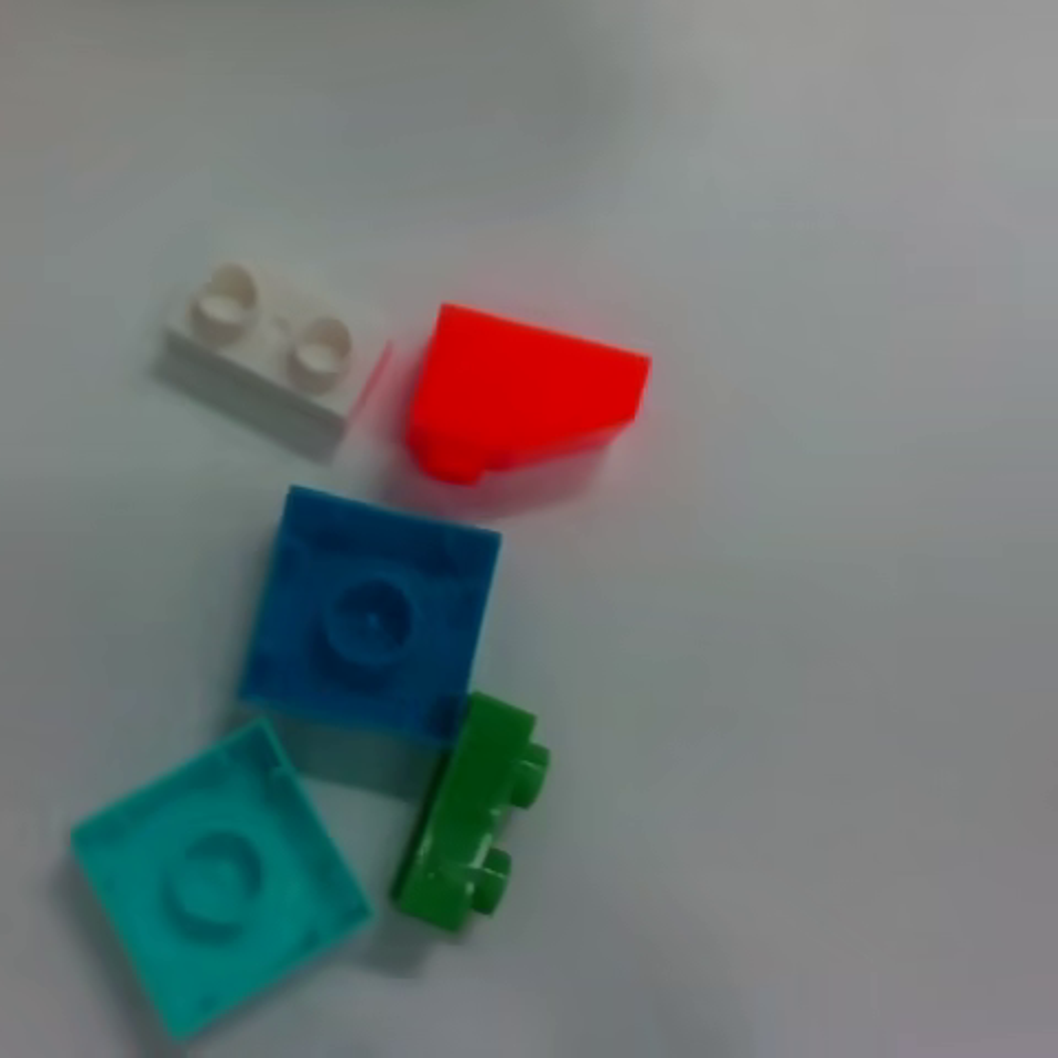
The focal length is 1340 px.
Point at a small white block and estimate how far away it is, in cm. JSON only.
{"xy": [300, 351], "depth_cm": 19.4}
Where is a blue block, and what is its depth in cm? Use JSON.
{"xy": [375, 594], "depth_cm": 19.0}
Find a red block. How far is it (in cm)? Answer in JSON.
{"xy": [512, 395], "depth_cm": 19.0}
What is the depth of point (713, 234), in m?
0.209
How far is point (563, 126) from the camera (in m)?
0.212
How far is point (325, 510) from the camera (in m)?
0.190
